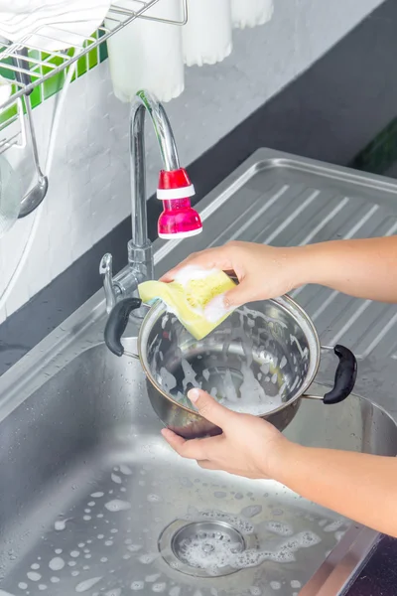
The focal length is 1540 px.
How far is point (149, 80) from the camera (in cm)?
188.9
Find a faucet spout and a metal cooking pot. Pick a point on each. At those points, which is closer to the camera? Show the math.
Faucet spout: at (167, 194), depth: about 170.7 cm
Metal cooking pot: at (231, 362), depth: about 190.3 cm
Comparison: 170.7 < 190.3
Closer: faucet spout
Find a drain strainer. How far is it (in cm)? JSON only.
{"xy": [201, 547], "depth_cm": 185.2}
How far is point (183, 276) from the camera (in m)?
1.81
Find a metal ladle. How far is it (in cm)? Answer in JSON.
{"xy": [41, 179], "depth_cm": 177.1}
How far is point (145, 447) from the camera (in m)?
1.99
